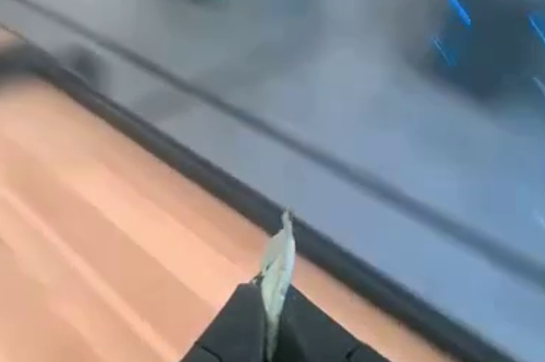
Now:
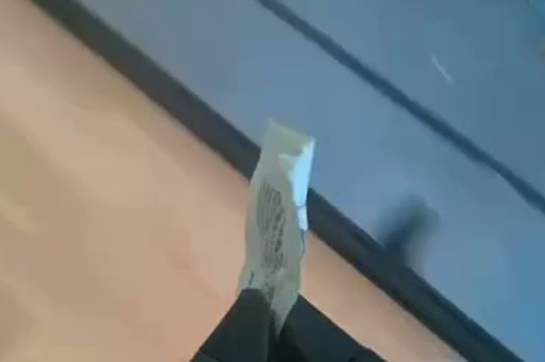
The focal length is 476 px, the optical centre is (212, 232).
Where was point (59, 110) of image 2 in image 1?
[210, 267]
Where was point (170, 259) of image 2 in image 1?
out of view
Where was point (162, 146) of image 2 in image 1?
[310, 298]
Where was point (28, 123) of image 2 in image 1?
[183, 279]
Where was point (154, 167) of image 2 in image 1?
hidden
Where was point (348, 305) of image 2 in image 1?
out of view
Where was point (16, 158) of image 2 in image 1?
[174, 311]
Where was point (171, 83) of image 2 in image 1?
[312, 240]
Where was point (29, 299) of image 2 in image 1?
out of view
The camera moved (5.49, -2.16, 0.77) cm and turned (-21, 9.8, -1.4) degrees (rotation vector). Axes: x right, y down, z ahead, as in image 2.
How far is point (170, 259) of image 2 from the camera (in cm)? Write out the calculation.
Match in image 1: out of view, so can't triangulate
Depth by eye ≈ 35.4 cm
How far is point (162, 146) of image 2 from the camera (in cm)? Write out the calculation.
Match in image 1: (310, 298)
Lens distortion: small
Corrected for the turn = (310, 298) rotated by (21, -9.8, 1.4) degrees = (228, 123)
Disparity in x = 228 - 162 = 66 px
Pixels from centre = 228 - 212 = 16 px
Depth = (focal length × move right - pixels from centre × move ahead) / disparity = (476 × 5.49 - 16 × 0.77) / 66 = (2613.24 - 12.32) / 66 = 2600.92 / 66 = 39.4 cm
